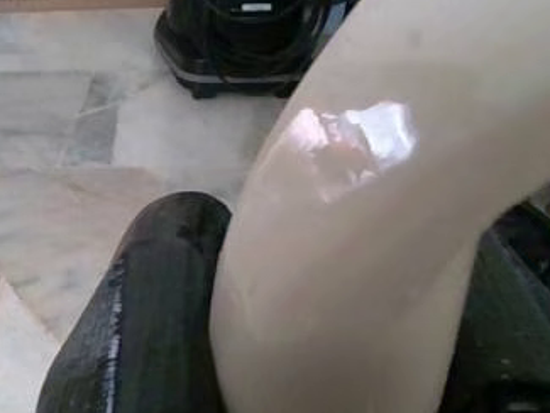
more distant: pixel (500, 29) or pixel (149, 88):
pixel (149, 88)
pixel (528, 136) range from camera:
8.3 centimeters
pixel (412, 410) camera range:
6.6 centimeters
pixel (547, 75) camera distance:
7.9 centimeters
